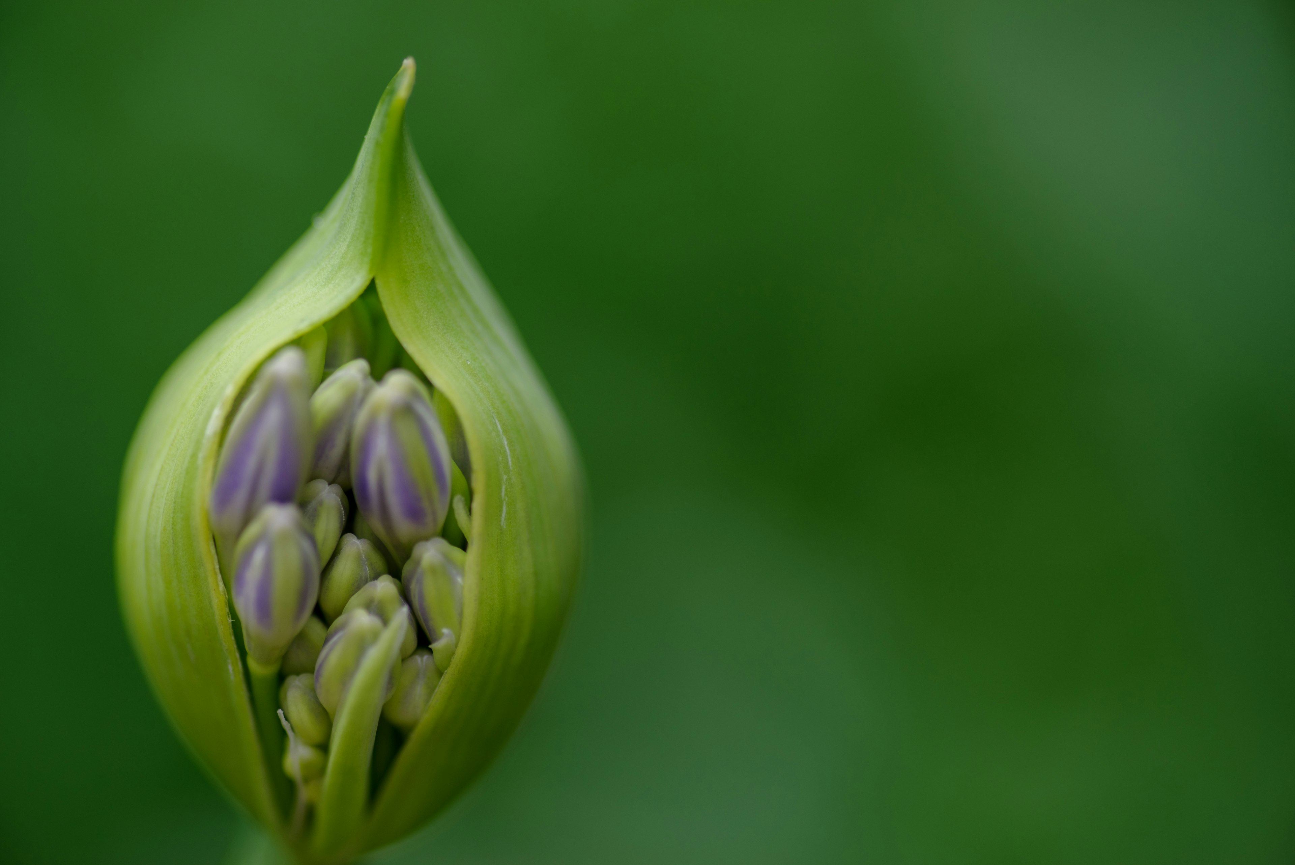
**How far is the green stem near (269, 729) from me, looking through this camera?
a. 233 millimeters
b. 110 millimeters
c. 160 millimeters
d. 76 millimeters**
d

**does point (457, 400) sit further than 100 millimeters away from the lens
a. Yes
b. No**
b

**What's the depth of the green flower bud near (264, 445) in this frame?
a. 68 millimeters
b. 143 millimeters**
a

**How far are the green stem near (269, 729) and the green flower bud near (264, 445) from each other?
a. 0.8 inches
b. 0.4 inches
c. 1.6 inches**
a

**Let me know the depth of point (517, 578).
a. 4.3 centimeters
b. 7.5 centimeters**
b

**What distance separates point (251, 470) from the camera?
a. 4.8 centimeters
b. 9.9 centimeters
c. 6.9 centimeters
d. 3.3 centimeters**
c

